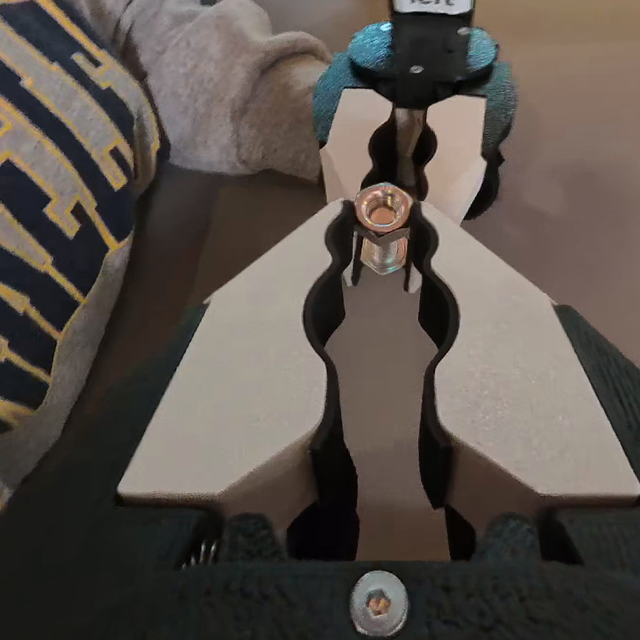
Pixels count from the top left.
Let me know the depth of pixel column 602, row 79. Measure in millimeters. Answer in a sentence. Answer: The distance from the camera to pixel column 602, row 79 is 320 millimetres.
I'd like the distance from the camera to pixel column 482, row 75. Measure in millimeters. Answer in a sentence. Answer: Measured from the camera, pixel column 482, row 75 is 217 millimetres away.
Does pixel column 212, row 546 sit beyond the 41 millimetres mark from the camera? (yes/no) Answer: Yes
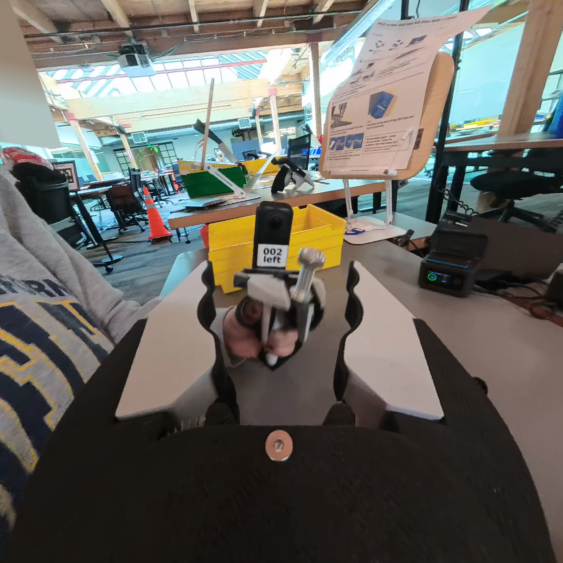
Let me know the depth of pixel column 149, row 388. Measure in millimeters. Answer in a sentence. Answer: The distance from the camera to pixel column 149, row 388 is 66 millimetres.
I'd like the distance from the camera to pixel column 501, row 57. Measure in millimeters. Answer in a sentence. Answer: Measured from the camera, pixel column 501, row 57 is 3172 millimetres away.
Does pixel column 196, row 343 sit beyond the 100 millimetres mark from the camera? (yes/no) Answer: No
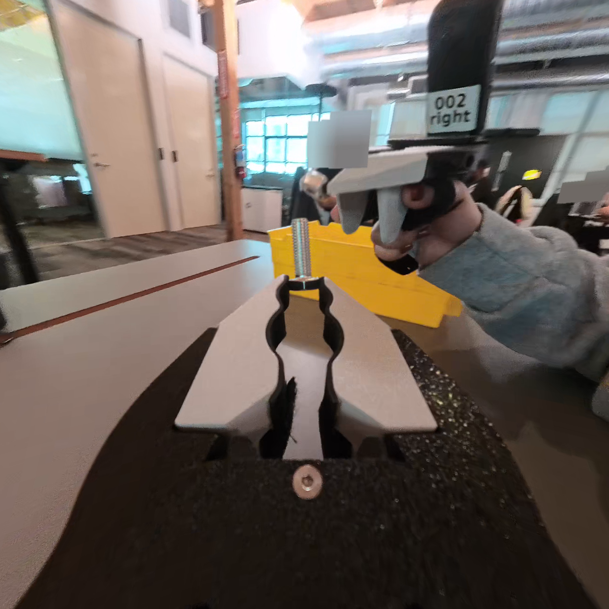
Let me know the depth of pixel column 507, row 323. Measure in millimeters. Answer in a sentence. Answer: The distance from the camera to pixel column 507, row 323 is 250 millimetres.
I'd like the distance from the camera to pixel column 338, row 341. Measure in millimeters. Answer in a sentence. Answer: Measured from the camera, pixel column 338, row 341 is 94 millimetres away.
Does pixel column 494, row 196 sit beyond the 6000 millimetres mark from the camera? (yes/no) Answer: No
